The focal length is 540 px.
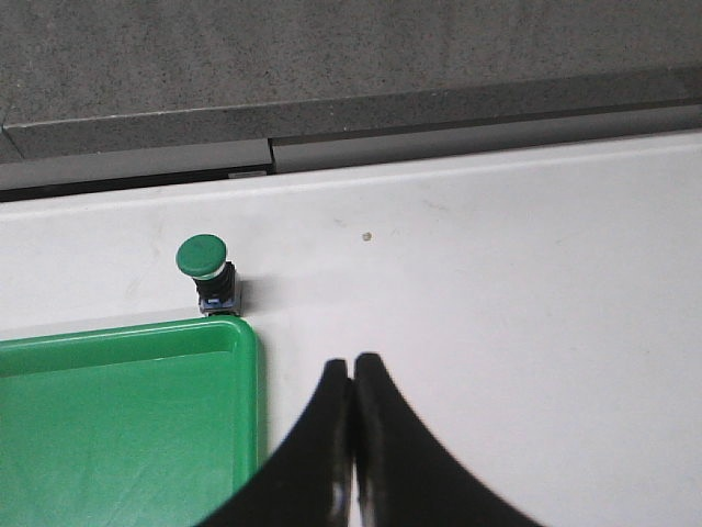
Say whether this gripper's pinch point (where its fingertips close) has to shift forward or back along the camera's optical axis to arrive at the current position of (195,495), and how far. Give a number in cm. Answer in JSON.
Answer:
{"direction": "forward", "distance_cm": 26.8}

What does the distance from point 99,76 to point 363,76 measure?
0.250 meters

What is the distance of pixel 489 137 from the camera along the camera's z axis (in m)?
0.568

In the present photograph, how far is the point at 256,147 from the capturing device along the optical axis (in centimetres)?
54.8

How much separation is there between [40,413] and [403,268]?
318 mm

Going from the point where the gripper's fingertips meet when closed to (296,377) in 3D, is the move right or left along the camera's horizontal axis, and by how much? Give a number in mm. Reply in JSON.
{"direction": "left", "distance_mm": 44}

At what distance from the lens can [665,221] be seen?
0.520 meters

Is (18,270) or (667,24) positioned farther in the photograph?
(667,24)

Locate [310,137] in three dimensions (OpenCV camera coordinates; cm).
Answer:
(-3.7, -11.4, 54.7)

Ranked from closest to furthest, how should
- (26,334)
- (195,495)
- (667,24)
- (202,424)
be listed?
(195,495), (202,424), (26,334), (667,24)

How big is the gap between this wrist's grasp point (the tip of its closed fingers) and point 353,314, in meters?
0.353

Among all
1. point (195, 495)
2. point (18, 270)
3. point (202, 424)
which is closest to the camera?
point (195, 495)

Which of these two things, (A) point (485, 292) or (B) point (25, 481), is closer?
(B) point (25, 481)

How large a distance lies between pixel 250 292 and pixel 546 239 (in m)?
0.279

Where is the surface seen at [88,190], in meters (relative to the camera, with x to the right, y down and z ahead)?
(-0.273, -0.063, 0.573)

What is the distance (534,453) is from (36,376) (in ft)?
1.289

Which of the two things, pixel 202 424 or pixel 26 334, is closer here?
pixel 202 424

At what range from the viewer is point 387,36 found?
54.5cm

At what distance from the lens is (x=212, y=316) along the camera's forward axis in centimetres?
43.8

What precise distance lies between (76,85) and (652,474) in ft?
1.893

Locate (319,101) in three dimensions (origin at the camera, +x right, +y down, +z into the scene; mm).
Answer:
(-25, -135, 489)

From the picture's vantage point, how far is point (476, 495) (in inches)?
2.59

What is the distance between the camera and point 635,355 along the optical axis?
44.0 centimetres

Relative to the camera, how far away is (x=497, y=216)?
52.8cm

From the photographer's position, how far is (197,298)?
48.1 cm

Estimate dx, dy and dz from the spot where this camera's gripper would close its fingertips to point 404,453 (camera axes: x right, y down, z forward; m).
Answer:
(0.005, -0.003, -0.040)

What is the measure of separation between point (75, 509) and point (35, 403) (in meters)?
0.094
